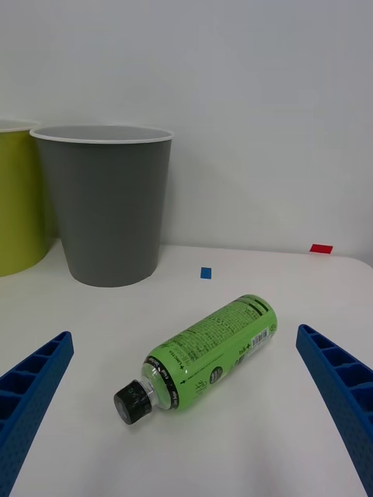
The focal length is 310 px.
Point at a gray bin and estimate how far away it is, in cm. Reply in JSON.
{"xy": [109, 210], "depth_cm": 42.4}
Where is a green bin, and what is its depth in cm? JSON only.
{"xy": [20, 202], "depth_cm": 47.5}
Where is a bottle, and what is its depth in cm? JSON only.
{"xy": [204, 355], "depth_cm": 29.9}
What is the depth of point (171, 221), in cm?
62.9
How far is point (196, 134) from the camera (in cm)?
54.6
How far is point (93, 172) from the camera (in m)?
0.390
